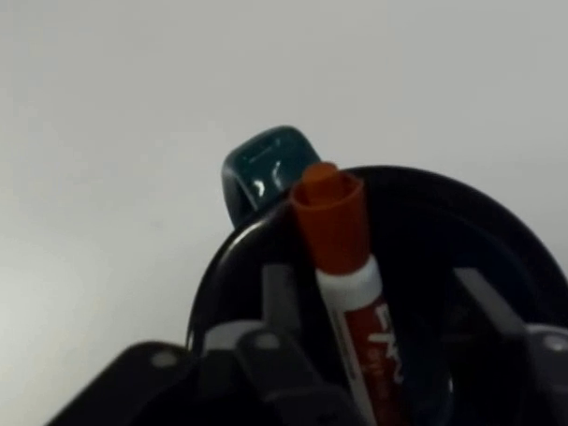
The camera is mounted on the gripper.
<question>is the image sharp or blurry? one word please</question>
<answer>blurry</answer>
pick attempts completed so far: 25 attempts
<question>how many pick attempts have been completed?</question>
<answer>25 attempts</answer>
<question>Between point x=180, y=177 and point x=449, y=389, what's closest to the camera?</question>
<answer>point x=449, y=389</answer>
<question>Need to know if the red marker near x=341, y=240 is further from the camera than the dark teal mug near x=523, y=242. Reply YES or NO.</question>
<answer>NO</answer>
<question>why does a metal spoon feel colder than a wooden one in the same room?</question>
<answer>metal conducts heat away from your hand faster than wood does.</answer>
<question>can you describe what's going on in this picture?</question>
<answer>a dark teal mug sits on a plain pale surface with a marker standing inside it. the marker has an orange-red cap and a white and red body. dark gripper fingers reach in from the bottom of the view.</answer>
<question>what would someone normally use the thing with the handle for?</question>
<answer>drinking hot drinks</answer>
